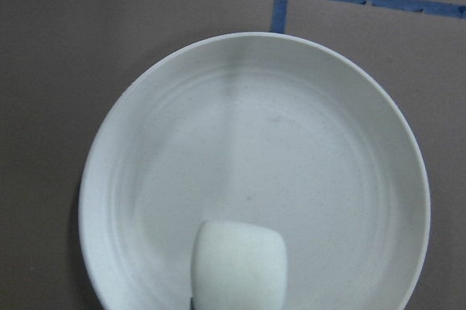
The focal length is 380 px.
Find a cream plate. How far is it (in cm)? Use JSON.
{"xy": [256, 128], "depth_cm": 25.2}
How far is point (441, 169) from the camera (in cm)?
25.3
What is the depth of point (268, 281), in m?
0.15
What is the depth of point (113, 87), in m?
0.26
